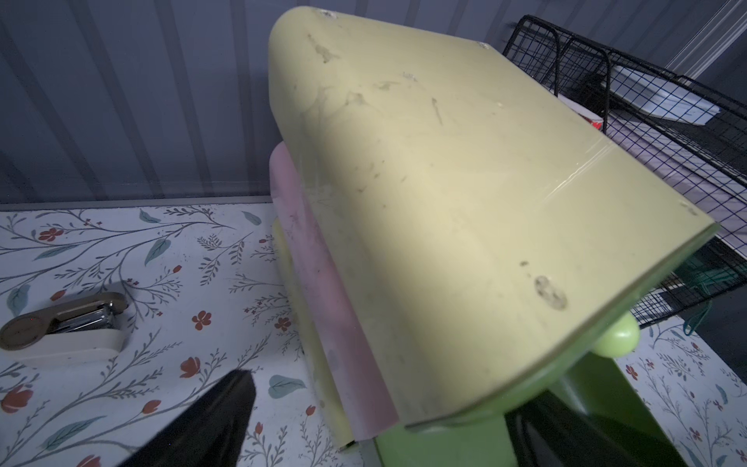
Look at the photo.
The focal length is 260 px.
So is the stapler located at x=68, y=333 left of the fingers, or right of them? Left.
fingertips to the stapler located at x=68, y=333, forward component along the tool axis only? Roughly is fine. Approximately 3 in.
